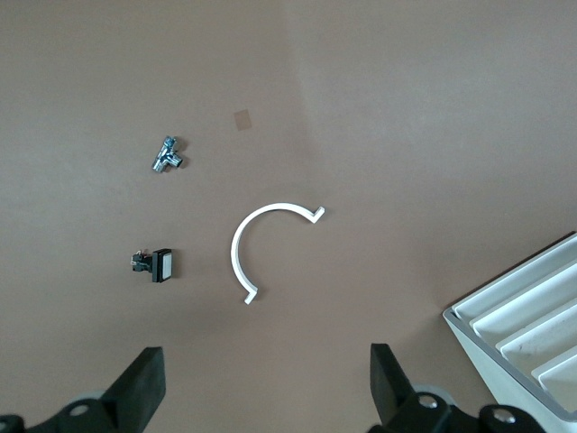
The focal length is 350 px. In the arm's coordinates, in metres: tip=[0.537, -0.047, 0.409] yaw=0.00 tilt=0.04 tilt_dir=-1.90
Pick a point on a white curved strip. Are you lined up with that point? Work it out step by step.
White curved strip: pixel (279, 207)
Going straight down, the gripper lands at: (288, 226)
Offset right in the image ≈ -0.014 m
Offset up in the image ≈ 0.034 m
Image right, in the arm's axes = (cos(yaw), sin(yaw)) = (cos(0.00), sin(0.00)) = (1.000, 0.000)
Image up, in the arm's axes = (-sin(yaw), cos(yaw)) = (0.000, 1.000)
Move = offset right × image right + offset up × image up = -0.014 × (1.000, 0.000) + 0.034 × (0.000, 1.000) = (-0.014, 0.034) m
Target = tip + move = (0.537, -0.047) + (-0.014, 0.034) = (0.523, -0.013) m
Length of the move = √((-0.014)² + 0.034²) = 0.037 m
Lined up (within 0.02 m)? 0.037 ≥ 0.02, so no
